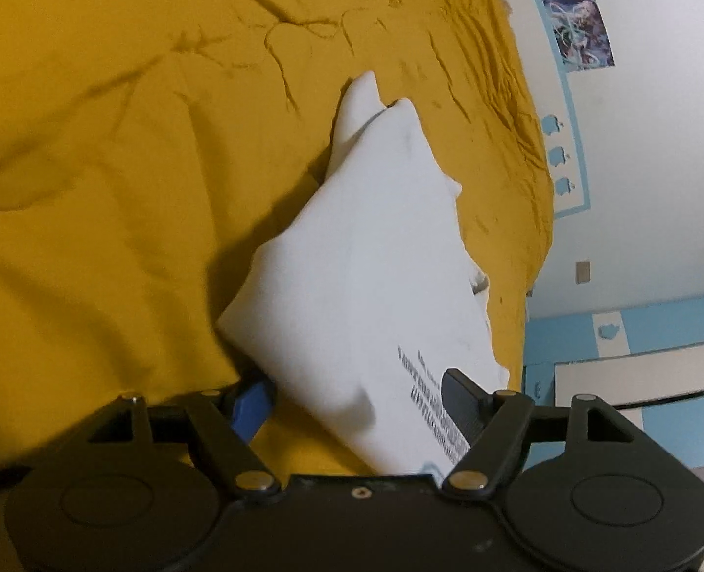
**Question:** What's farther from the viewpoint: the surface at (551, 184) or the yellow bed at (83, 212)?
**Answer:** surface at (551, 184)

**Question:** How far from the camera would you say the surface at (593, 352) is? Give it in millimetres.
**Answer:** 1879

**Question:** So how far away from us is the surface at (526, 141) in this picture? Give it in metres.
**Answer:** 1.294

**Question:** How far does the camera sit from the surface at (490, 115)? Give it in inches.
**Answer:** 45.7

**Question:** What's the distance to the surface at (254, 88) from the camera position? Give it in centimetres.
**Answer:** 14.6

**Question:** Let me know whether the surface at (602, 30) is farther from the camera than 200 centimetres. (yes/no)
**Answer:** no

